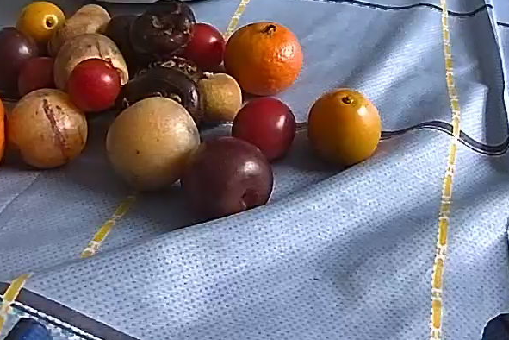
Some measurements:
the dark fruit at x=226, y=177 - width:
3.9 centimetres
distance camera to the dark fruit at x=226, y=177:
22.4 centimetres
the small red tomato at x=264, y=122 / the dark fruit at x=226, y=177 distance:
4.7 centimetres
